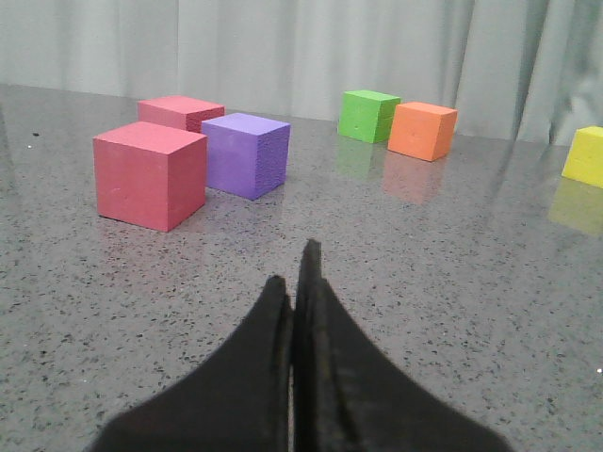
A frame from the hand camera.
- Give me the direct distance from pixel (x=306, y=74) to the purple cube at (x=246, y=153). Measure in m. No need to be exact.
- They're about 0.37m apart.
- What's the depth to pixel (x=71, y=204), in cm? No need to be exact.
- Somewhere near 37cm.
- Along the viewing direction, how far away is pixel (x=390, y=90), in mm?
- Its depth is about 737mm.
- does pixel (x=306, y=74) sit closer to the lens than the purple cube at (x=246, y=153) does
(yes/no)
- No
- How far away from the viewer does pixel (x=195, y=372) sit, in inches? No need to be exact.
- The camera is 3in from pixel (x=195, y=372).
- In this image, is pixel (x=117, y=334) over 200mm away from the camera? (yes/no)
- Yes
